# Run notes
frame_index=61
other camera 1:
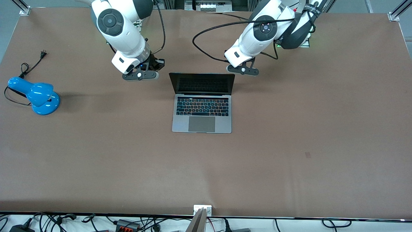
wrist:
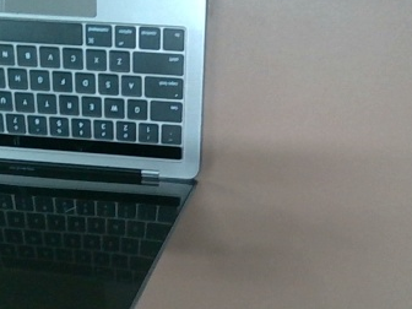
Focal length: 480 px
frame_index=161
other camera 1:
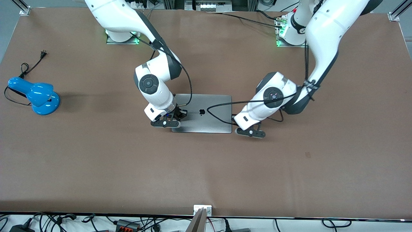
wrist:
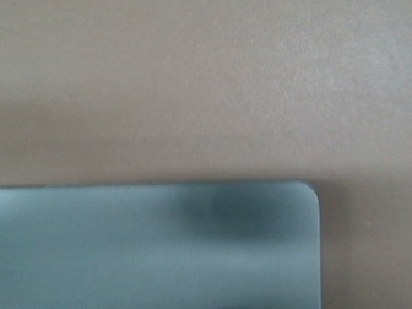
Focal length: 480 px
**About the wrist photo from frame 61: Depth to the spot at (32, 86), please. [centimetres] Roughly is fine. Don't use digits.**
Forty centimetres

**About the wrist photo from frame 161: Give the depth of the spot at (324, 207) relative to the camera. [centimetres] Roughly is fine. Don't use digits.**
Twenty centimetres

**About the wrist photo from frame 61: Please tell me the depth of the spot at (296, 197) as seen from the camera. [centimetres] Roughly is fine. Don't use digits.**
Thirty-nine centimetres

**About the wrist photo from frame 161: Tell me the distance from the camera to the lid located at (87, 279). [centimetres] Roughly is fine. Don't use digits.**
Twenty-two centimetres

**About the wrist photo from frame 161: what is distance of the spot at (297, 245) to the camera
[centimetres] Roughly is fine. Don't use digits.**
Twenty centimetres

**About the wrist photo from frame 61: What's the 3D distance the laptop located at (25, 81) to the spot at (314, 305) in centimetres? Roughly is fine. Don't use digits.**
Thirty-one centimetres

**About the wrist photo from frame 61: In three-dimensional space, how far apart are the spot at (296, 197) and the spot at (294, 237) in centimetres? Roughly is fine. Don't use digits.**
Four centimetres

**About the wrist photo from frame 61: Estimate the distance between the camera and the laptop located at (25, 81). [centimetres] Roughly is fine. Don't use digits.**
Forty centimetres

